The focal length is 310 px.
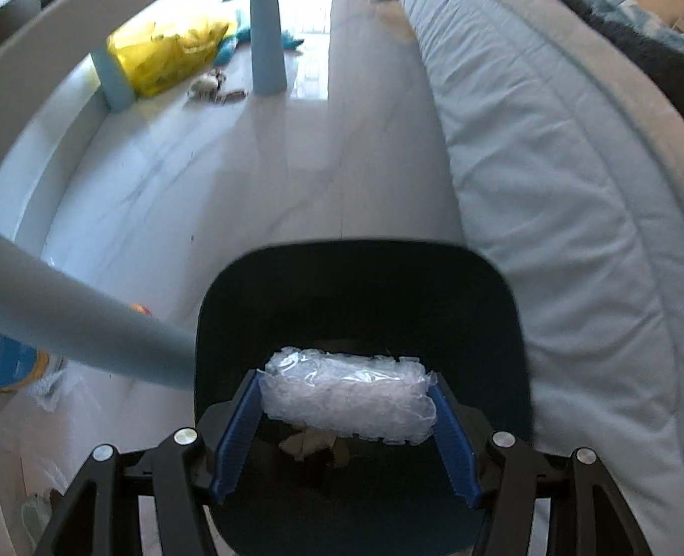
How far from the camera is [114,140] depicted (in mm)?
577

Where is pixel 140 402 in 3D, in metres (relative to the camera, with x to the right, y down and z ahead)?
(-0.325, 0.194, 0.388)

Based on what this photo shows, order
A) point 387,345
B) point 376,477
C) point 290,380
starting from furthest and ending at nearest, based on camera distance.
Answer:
point 387,345, point 376,477, point 290,380

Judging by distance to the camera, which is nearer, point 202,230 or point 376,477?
point 376,477

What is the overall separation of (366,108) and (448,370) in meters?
0.616

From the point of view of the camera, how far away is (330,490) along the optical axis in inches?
12.90

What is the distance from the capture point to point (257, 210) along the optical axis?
528 millimetres

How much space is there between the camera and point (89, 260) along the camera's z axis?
0.464 meters

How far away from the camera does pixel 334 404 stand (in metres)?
0.104

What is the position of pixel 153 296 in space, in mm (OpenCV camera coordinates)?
(-321, 27, 454)

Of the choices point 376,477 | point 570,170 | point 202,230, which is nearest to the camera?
point 570,170

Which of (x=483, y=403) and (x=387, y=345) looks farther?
(x=387, y=345)

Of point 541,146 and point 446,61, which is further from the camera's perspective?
point 446,61

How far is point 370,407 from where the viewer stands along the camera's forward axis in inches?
3.98

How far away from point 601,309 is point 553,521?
0.474 feet

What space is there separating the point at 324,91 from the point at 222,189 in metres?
0.370

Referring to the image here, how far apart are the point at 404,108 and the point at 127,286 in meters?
0.718

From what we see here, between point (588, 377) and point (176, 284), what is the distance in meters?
0.546

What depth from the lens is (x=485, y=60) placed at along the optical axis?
0.264m

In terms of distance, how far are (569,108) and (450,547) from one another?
13.13 inches

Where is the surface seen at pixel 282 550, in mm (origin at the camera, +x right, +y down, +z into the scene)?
(-39, 172, 135)

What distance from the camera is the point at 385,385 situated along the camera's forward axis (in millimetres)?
104

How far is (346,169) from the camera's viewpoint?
57.7 centimetres
